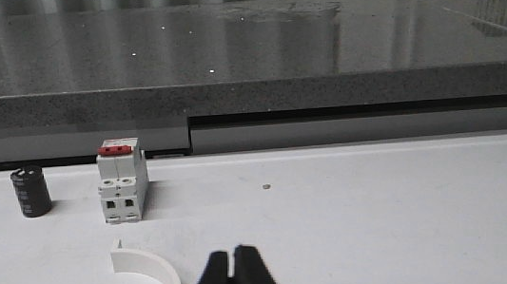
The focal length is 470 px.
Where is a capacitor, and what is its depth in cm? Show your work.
Location: (29, 179)
Opposite edges: (23, 166), (40, 215)
Size in the image = √((40 − 23)² + (215 − 166)²) = 52 px
Physical size ≈ 5.3 cm
Distance from the camera = focal length × physical size / size in the image = 470 × 5.3 / 52 = 47.9 cm
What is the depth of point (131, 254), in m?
0.39
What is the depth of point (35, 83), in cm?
57.2
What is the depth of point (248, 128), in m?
0.59
